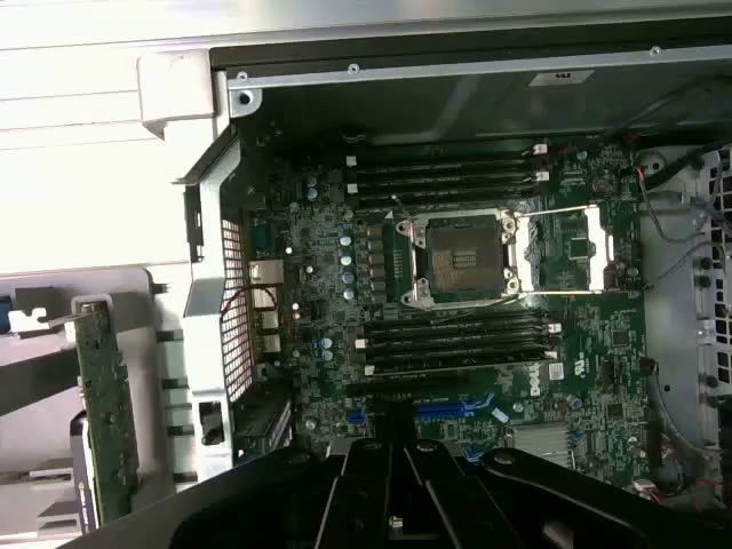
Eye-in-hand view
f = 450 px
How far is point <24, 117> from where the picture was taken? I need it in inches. Looks like 14.3 in.
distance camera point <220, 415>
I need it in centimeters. 20.4 cm or so.
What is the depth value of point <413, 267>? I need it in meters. Roughly 0.348 m from the viewpoint.
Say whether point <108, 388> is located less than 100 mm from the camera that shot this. no
